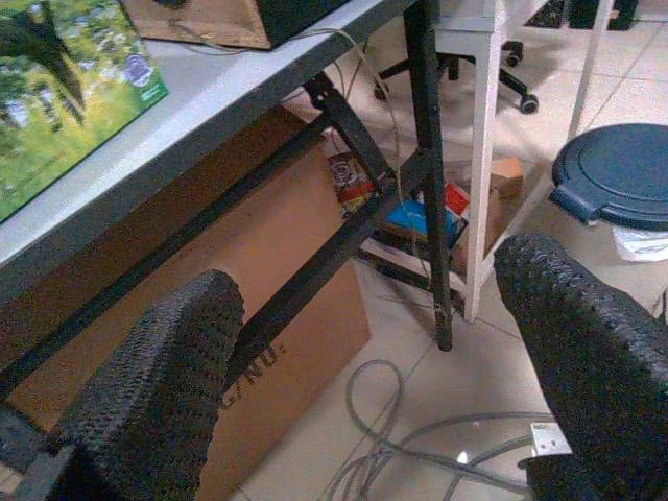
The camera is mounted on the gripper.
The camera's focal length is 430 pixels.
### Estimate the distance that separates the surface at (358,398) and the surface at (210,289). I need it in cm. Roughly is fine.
roughly 82 cm

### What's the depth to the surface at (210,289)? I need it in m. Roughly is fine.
roughly 0.09 m

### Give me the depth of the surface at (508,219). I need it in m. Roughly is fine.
roughly 1.05 m

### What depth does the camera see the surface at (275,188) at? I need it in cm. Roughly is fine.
roughly 49 cm

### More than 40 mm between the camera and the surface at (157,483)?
yes

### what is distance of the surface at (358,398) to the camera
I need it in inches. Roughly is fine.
roughly 33 in

